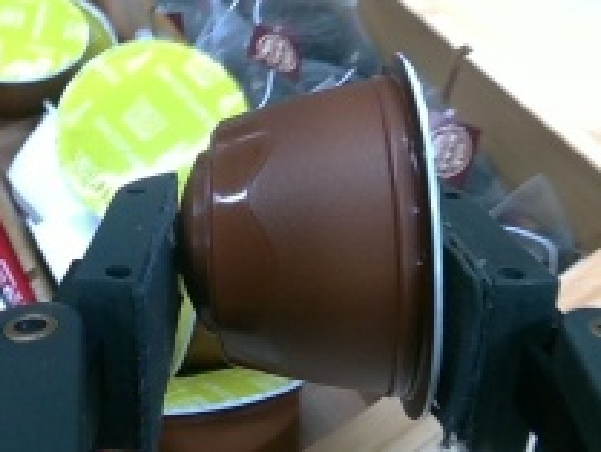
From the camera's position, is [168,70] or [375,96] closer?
[375,96]

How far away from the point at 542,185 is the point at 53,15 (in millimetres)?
168

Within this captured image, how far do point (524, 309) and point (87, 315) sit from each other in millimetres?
53

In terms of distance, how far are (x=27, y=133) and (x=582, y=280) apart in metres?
0.182

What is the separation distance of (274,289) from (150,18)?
14.6 cm

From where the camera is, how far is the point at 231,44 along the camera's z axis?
204 millimetres

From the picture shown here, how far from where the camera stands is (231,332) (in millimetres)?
91

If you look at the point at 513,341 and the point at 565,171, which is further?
the point at 565,171

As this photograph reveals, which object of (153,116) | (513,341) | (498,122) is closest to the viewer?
(513,341)

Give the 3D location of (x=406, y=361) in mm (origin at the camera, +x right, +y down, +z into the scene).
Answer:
(14, 18, 89)

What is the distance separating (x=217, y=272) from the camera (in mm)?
87

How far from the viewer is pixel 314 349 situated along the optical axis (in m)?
0.090

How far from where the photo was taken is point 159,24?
0.199 m

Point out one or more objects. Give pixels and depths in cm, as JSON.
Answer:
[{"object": "brown capsule", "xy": [317, 240], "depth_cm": 8.5}]

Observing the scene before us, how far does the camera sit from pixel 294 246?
8.5 cm

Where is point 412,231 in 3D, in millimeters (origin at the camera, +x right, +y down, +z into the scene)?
(14, 1, 84)

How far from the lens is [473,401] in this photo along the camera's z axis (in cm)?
8.3

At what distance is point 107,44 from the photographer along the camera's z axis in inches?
8.76
